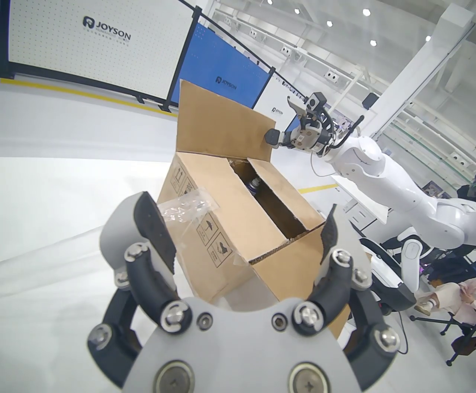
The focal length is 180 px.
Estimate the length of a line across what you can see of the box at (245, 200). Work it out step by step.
Real size ≈ 36.5 cm
Opposite edges: (163, 185), (319, 214)
Apparent size = sqrt((319 - 163)^2 + (214 - 185)^2) = 159 px
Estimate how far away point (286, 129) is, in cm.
421.6
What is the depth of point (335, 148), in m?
0.42
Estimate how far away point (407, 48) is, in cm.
455.4
